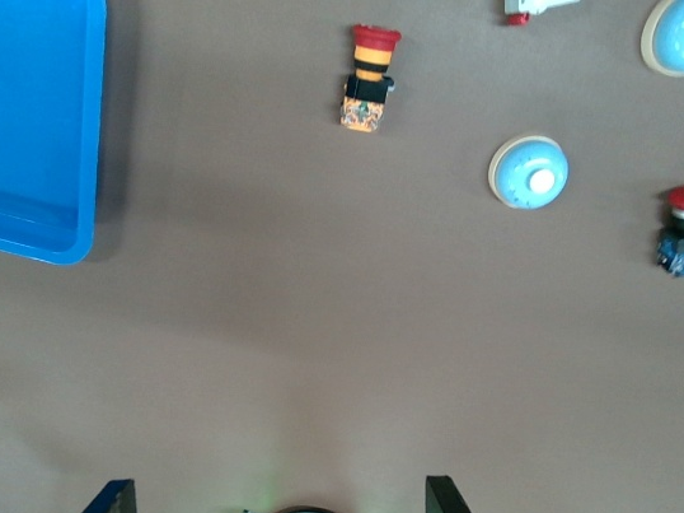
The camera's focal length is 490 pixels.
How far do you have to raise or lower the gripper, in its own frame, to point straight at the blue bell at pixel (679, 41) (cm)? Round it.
It's 24 centimetres up in the gripper's frame.
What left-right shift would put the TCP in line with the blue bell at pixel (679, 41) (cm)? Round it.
Roughly 29 centimetres right.
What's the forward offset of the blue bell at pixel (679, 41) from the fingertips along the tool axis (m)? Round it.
I'd say 0.23 metres.
